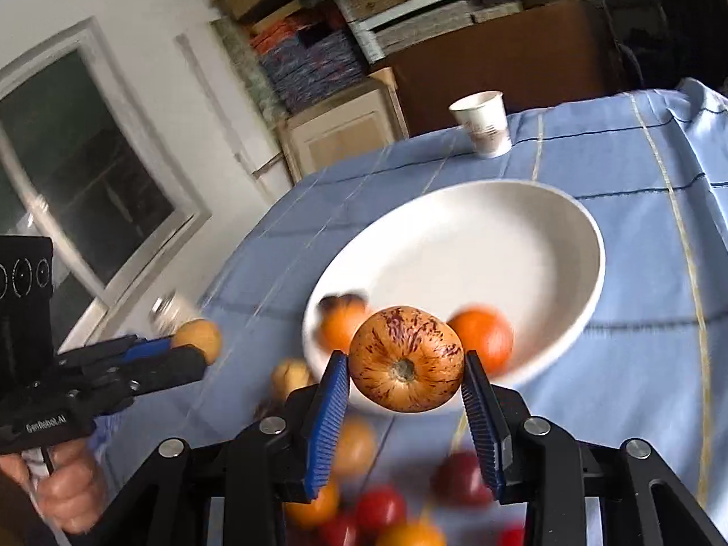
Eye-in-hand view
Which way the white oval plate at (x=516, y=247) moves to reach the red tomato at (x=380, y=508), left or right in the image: left.
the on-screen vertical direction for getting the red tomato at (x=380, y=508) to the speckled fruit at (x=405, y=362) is up
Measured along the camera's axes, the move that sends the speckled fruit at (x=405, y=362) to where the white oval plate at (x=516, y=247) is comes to 10.0 cm to the right, 5.3 cm up and 19.4 cm forward.
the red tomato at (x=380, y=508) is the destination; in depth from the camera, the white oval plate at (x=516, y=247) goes closer
